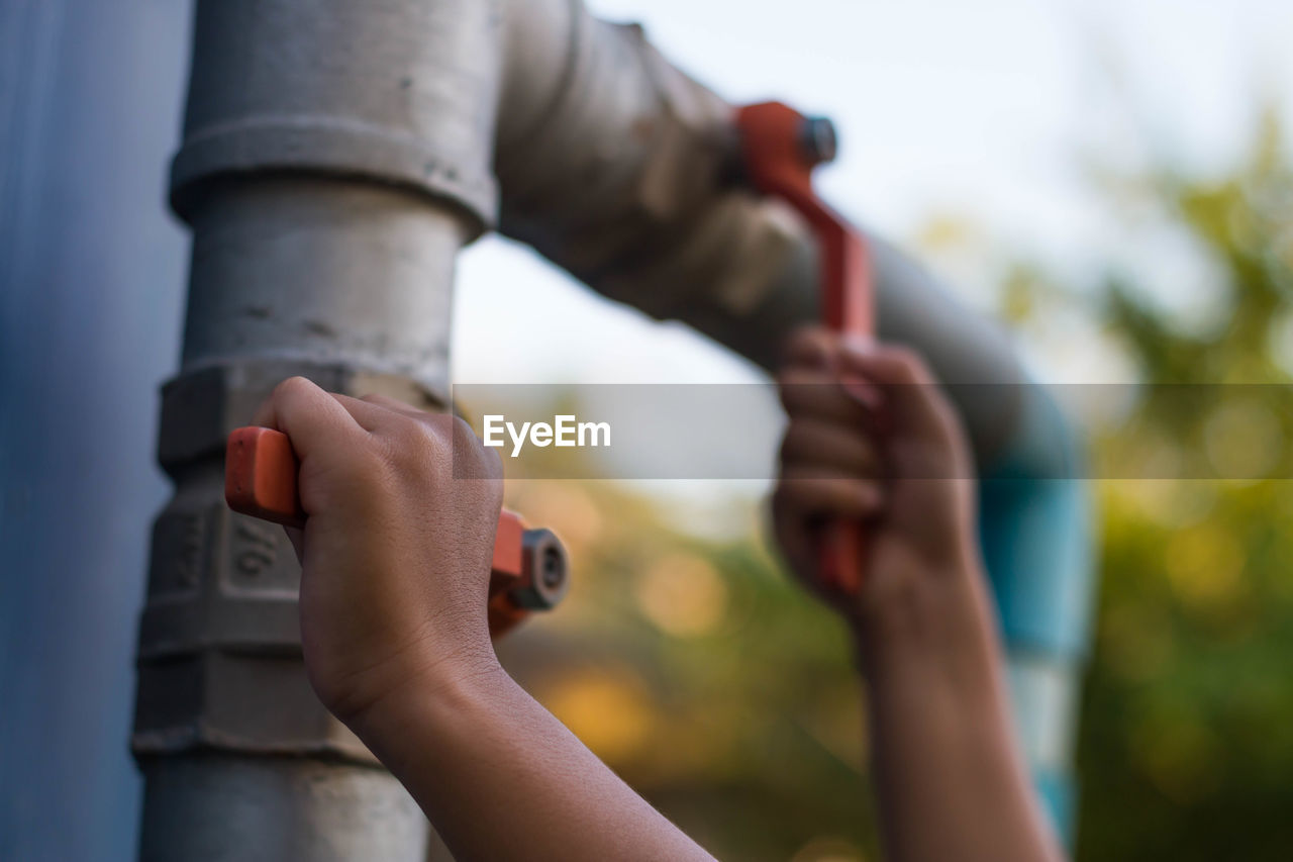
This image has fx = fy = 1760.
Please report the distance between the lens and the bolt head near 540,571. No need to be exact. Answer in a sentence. The camera sees the bolt head near 540,571 at a depth of 0.44m.
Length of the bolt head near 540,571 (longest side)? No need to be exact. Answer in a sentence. Judging from the image, the bolt head near 540,571 is about 0.02m long.
